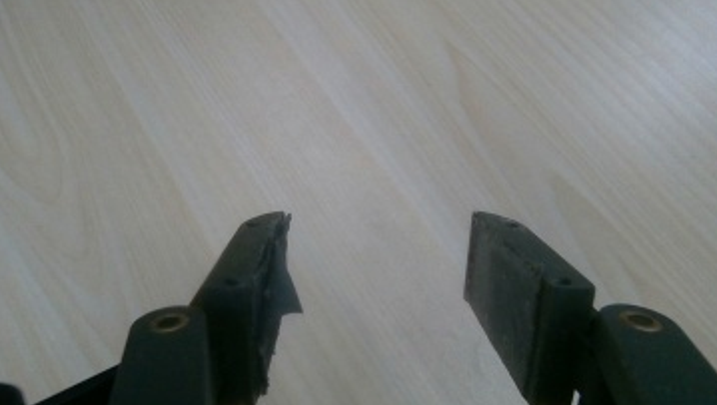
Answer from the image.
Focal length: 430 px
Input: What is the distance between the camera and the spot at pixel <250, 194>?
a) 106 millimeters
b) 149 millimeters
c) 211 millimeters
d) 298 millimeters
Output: c
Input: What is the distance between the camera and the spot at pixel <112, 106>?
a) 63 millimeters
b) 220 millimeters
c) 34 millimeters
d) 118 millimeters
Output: b
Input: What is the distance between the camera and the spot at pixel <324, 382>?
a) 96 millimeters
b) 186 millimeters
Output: b
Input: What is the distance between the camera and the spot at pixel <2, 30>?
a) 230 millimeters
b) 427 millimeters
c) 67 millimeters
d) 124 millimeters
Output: a
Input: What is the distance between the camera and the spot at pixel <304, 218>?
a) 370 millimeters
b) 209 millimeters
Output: b
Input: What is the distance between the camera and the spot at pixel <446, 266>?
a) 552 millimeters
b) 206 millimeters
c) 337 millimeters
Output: b
